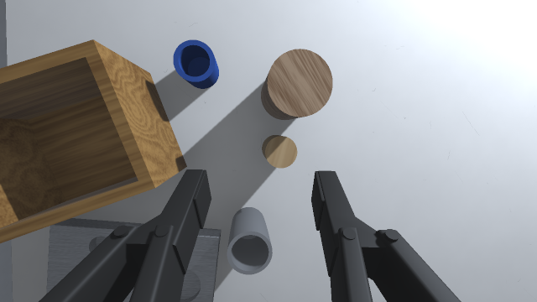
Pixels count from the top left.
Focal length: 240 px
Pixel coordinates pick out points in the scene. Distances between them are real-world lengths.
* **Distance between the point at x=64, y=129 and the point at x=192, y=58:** 133 mm
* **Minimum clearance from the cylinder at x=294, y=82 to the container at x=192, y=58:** 43 mm
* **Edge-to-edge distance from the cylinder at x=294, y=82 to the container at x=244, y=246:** 95 mm
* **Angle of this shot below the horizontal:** 82°
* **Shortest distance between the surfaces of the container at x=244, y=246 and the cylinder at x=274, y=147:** 51 mm
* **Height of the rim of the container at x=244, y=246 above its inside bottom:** 55 mm
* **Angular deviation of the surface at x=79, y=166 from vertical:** 90°
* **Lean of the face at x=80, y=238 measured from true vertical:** 90°
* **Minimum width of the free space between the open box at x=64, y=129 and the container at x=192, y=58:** 30 mm
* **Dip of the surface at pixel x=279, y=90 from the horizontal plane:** 0°
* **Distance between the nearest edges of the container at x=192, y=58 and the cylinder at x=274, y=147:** 74 mm
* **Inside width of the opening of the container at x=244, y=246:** 30 mm
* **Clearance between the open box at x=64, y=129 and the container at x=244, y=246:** 68 mm
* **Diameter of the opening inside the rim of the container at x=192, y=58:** 25 mm
